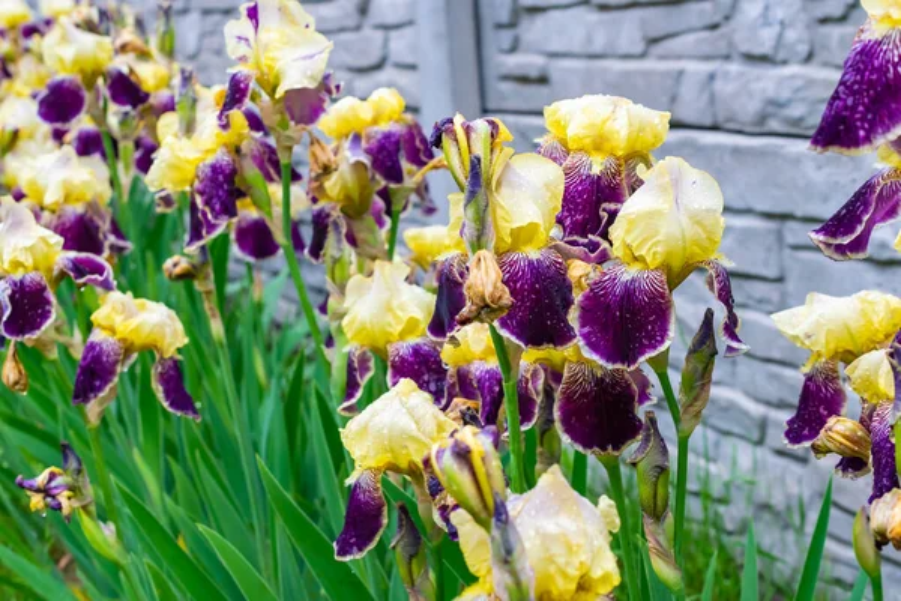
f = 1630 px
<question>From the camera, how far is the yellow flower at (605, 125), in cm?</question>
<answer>103.7 cm</answer>
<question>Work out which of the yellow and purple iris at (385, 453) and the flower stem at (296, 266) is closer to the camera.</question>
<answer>The yellow and purple iris</answer>
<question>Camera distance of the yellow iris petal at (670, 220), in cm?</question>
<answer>93.9 cm</answer>
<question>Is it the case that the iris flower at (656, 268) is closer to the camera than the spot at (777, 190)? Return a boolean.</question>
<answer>True</answer>
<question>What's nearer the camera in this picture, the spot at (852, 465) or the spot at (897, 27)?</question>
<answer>The spot at (897, 27)</answer>
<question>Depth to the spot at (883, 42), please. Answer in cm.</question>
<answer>87.9 cm</answer>
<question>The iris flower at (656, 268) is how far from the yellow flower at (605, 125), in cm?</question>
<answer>13.1 cm</answer>
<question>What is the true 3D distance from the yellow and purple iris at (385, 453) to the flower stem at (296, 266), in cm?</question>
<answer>45.0 cm</answer>
